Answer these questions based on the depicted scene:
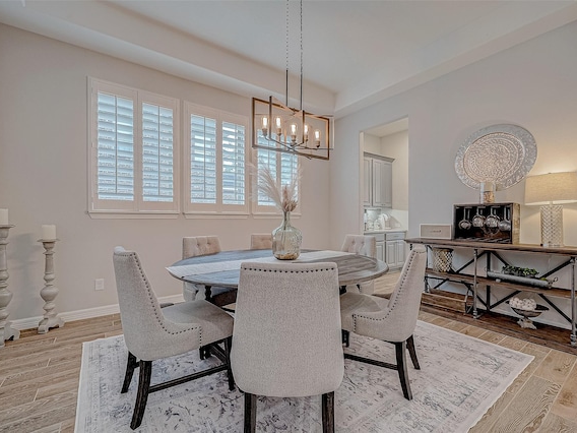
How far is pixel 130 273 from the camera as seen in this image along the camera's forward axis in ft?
4.72

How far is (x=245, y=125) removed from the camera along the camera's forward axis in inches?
168

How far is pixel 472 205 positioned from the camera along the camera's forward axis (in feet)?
10.4

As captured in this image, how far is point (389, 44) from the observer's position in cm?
351

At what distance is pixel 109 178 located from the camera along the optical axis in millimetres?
3215

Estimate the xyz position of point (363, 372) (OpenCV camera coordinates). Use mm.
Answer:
(526, 1099, 2056)

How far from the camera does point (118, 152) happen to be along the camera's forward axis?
3250 millimetres

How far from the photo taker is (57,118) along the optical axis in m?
2.97

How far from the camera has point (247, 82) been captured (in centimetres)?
387

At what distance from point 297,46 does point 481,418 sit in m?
3.81

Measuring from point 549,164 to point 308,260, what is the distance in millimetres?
2612

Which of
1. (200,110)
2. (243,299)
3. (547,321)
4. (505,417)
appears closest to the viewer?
(243,299)

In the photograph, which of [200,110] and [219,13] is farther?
[200,110]

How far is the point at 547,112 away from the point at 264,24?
300 centimetres

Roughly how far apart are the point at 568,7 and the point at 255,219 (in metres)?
3.92

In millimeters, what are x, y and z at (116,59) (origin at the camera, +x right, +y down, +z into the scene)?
(-1948, -1774, 3281)

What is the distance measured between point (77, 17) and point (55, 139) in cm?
117

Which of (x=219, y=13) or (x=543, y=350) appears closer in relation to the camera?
(x=543, y=350)

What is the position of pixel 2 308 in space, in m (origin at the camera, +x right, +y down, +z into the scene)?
(-2.51, 0.81, 2.54)

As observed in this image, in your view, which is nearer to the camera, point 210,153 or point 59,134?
point 59,134

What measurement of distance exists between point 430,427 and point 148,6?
4.03m

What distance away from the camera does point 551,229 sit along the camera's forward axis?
2.69 metres

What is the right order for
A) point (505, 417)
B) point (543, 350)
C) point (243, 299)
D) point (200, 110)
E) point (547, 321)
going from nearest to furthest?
point (243, 299), point (505, 417), point (543, 350), point (547, 321), point (200, 110)
